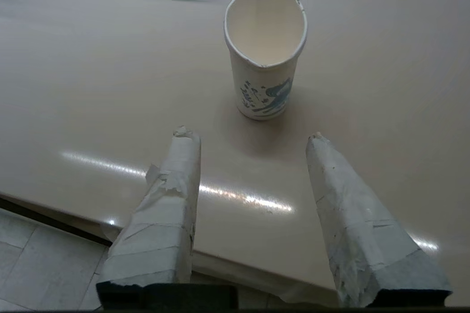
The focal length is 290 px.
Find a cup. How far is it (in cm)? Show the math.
Position in the image: (265, 23)
Opposite edges: (230, 60), (297, 60)
Apparent size = 297 - 230 = 67 px
Real size ~ 4.5 cm
Depth = focal length * real size / apparent size = 290 * 4.5 / 67 = 19.5 cm
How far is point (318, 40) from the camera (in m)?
0.32
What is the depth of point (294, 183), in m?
0.24
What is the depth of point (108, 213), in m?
0.25
